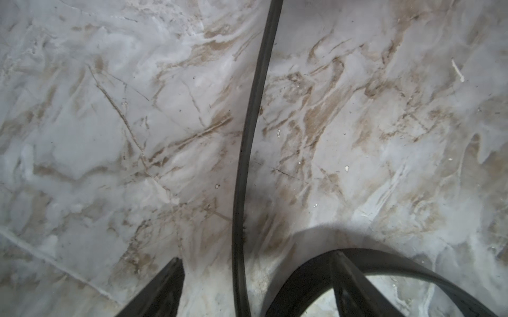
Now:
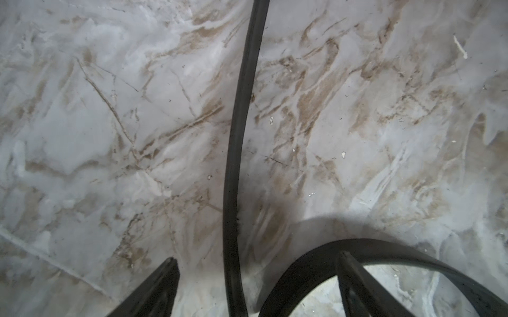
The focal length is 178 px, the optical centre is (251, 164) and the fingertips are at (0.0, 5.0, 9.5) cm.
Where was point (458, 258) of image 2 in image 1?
[453, 270]
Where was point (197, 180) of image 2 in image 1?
[204, 189]
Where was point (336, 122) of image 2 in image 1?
[340, 137]
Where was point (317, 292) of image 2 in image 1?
[319, 300]
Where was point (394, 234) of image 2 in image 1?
[393, 246]
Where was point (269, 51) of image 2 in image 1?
[278, 66]
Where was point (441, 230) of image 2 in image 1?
[437, 243]
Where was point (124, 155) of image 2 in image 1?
[133, 162]
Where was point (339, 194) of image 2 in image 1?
[342, 206]
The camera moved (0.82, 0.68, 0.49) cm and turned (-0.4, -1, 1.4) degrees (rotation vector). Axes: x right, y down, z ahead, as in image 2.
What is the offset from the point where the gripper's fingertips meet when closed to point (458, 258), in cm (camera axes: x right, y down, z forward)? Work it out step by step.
Match in image 1: (453, 270)
Lens distortion: small
Corrected for the turn = (453, 270) rotated by (0.4, 1, -1.4) degrees = (462, 265)
Shift in y = 265 - 258 = 7 px, too small to triangulate
Depth: about 11.9 cm
Right of the camera: about 13.9 cm
Down from the camera: about 5.8 cm
Offset = (right, down, depth) - fingertips = (13.9, 5.8, 11.9) - (0.0, 5.0, 9.5) = (13.9, 0.8, 2.4) cm
Is that point where the fingertips would close? no
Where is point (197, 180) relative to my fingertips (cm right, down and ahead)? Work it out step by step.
Match in image 1: (204, 189)
Lens distortion: small, but non-square pixels can throw off triangulation
Depth: about 14.0 cm
Right of the camera: about -4.2 cm
Down from the camera: about 1.1 cm
Offset = (right, down, depth) - fingertips = (-4.2, 1.1, 14.0) - (0.0, 5.0, 9.5) = (-4.2, -3.9, 4.5) cm
Is that point where the fingertips would close? no
